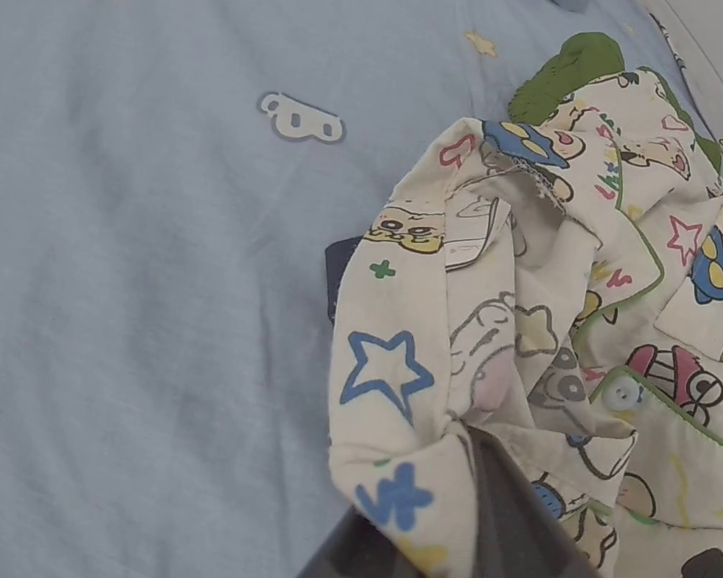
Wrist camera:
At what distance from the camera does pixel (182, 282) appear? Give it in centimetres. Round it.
17 centimetres
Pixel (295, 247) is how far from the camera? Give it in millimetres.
183 millimetres
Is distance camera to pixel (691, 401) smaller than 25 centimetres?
yes
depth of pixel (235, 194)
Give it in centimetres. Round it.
19 centimetres
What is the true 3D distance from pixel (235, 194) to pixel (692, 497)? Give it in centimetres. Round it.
25 centimetres
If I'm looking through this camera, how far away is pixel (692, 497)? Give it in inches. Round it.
4 inches
